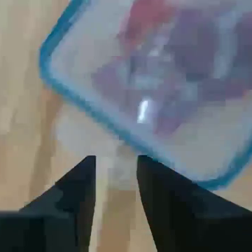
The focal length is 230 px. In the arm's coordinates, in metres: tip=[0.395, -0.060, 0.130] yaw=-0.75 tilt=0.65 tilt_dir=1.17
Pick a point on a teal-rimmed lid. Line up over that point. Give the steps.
Teal-rimmed lid: pixel (82, 98)
Spot straight below the gripper: (140, 177)
Gap right in the picture: about -0.060 m
Gap up in the picture: about 0.088 m
Picture right, in the arm's axes = (cos(yaw), sin(yaw)) = (cos(-0.75), sin(-0.75)) = (0.732, -0.682)
Picture up, in the arm's axes = (-sin(yaw), cos(yaw)) = (0.682, 0.732)
Move = gap right * picture right + gap up * picture up = -0.060 * (0.732, -0.682) + 0.088 * (0.682, 0.732) = (0.016, 0.105) m
Goal = tip + move = (0.395, -0.060) + (0.016, 0.105) = (0.411, 0.045) m
Length of the move = sqrt(0.016^2 + 0.105^2) = 0.106 m
Lined up to begin with (within 0.02 m)? 0.106 >= 0.02, so no
